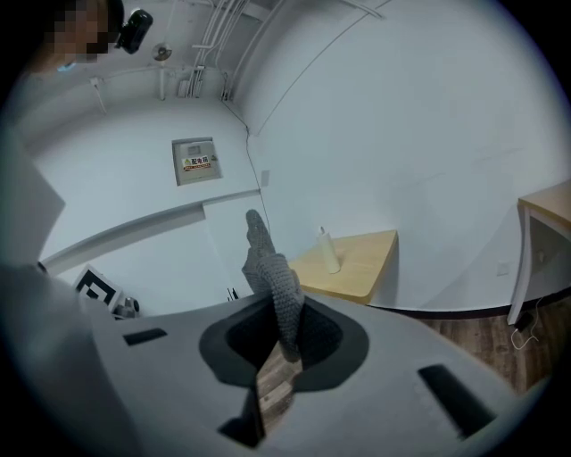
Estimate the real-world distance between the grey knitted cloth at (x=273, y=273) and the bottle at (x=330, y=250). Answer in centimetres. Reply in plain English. I'd say 49.0 cm.
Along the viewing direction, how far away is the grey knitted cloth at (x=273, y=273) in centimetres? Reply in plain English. That's 9.0 cm.
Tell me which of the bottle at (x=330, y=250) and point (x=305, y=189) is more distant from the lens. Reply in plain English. The more distant is point (x=305, y=189).
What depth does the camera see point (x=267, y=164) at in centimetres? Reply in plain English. About 144.4 cm from the camera.
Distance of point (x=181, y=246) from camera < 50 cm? no
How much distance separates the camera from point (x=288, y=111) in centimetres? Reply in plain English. Approximately 99.9 cm.
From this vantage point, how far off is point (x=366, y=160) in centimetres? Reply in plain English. 71.9 cm, roughly.
